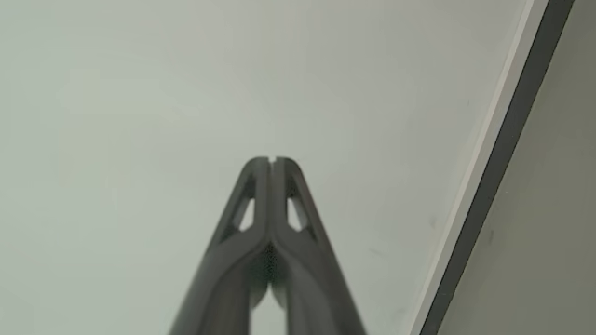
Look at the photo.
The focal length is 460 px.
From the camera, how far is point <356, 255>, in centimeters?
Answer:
90.9 cm or so.
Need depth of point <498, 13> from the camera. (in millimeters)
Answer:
The depth is 671 mm.
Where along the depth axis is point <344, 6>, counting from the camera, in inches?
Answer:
Roughly 25.1 in from the viewpoint.
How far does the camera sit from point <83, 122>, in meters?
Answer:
The depth is 0.691 m.
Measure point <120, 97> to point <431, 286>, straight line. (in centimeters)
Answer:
About 70.8 cm, straight-line.
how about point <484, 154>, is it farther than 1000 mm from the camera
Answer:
Nope.
